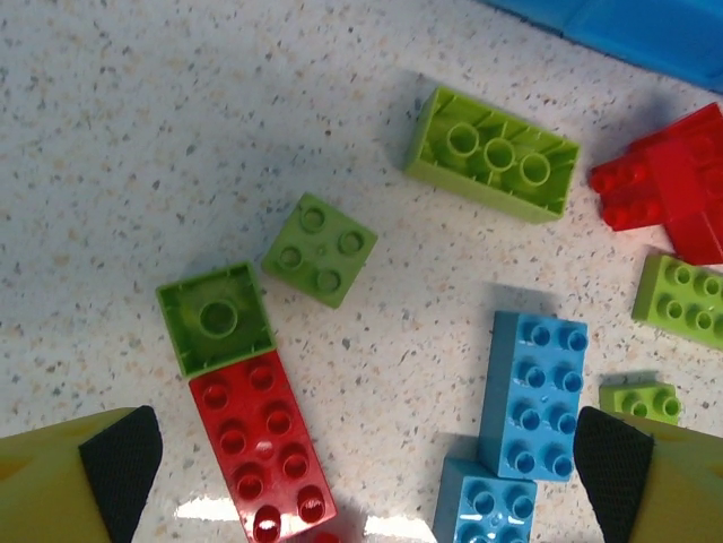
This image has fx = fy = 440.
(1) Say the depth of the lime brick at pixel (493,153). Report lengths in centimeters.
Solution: about 17.7 cm
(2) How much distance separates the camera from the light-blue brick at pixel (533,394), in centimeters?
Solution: about 17.1 cm
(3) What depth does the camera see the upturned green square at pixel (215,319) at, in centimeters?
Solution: about 15.1 cm
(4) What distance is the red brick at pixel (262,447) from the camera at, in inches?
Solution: about 5.9 in
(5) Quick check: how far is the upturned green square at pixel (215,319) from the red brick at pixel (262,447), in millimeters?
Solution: about 47 mm
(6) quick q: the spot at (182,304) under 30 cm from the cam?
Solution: yep
